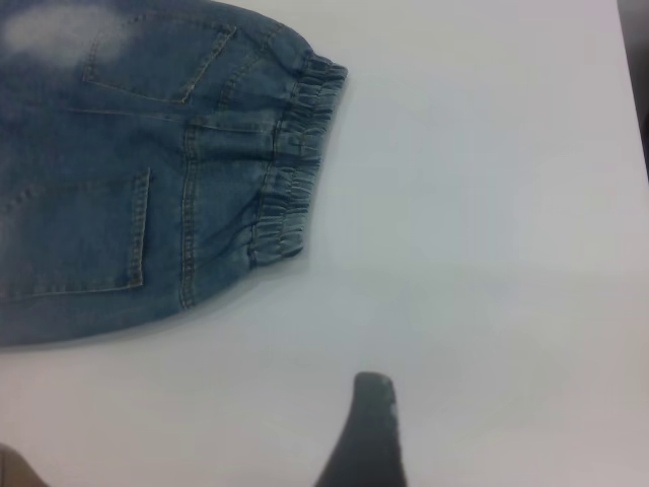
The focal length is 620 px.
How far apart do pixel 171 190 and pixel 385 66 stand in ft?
0.773

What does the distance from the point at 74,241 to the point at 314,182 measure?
20.1cm

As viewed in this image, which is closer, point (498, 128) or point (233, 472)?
point (233, 472)

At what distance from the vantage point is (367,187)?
0.514 meters

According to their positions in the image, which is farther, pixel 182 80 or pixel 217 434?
pixel 182 80

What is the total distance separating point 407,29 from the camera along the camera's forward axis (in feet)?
2.024

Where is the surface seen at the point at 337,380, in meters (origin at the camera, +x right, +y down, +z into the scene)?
(0.012, 0.091, 0.424)

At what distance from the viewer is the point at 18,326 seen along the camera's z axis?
462mm

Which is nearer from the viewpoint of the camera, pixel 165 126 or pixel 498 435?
pixel 498 435

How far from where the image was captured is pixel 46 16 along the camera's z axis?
0.660 meters

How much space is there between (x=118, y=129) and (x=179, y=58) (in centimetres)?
9.9

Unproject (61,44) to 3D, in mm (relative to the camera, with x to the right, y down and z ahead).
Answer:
(-262, -209, 634)

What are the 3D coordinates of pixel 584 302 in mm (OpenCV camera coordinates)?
(189, 38, 444)

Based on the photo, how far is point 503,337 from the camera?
1.422 feet

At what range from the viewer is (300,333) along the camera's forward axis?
0.446 meters

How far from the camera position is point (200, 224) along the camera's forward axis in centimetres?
49.8

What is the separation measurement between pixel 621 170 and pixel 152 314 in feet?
1.272

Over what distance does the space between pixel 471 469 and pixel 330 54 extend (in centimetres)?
40.2

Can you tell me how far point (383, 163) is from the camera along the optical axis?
0.526 meters

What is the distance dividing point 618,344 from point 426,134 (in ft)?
0.755

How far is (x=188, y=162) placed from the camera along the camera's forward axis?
21.11 inches
